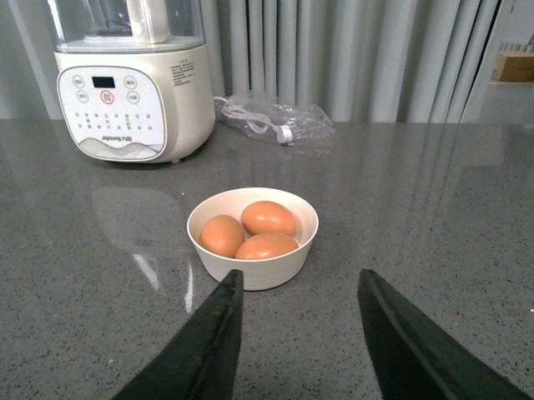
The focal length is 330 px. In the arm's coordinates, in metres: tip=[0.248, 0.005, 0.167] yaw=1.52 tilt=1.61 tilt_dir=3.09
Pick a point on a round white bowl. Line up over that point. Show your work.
Round white bowl: pixel (254, 268)
Where the gripper would land: below the image
Gap right in the image ≈ -0.020 m
Gap up in the image ≈ 0.127 m
Image right, in the arm's axes = (cos(yaw), sin(yaw)) = (cos(1.52), sin(1.52)) = (0.051, 0.999)
Image up, in the arm's axes = (-sin(yaw), cos(yaw)) = (-0.999, 0.051)
Move = gap right * image right + gap up * image up = -0.020 * (0.051, 0.999) + 0.127 * (-0.999, 0.051) = (-0.128, -0.014) m
New position = tip + move = (0.248, 0.005) + (-0.128, -0.014) = (0.120, -0.009) m
Distance to move = sqrt((-0.128)^2 + (-0.014)^2) = 0.129 m
Lined up before moving (within 0.02 m)? 0.129 >= 0.02, so no
